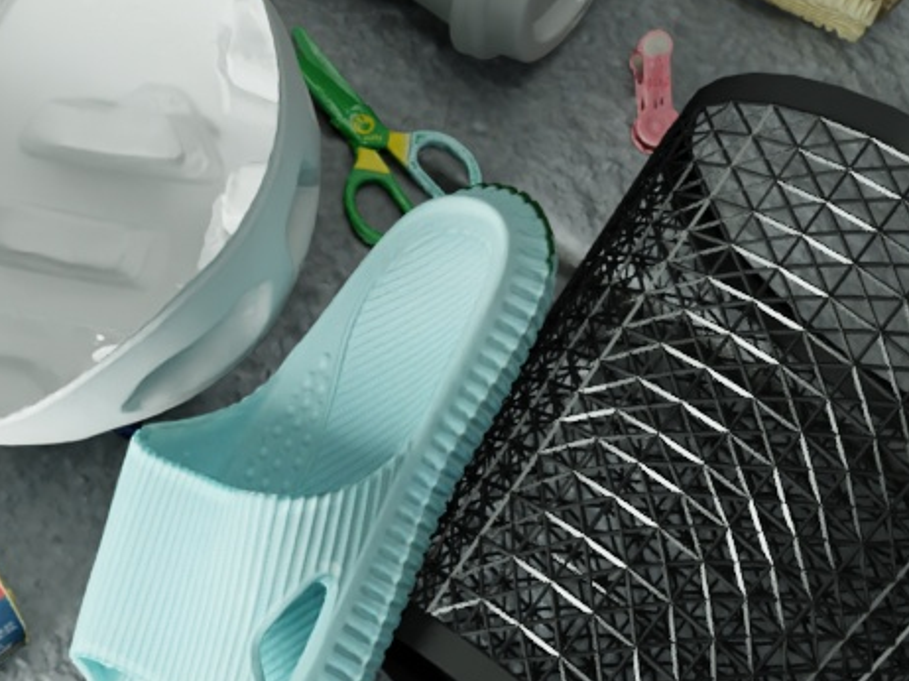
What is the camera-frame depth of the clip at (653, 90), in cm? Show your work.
Edges: (649, 30), (653, 149)
True span parallel to the image plane ~ 5.6 cm
Span in pixels = sqrt((653 - 649)**2 + (149 - 30)**2) = 119 px
Focal length ~ 1810 px
Distance = focal length * true span / span in pixels = 1810 * 5.6 / 119 = 85.2 cm
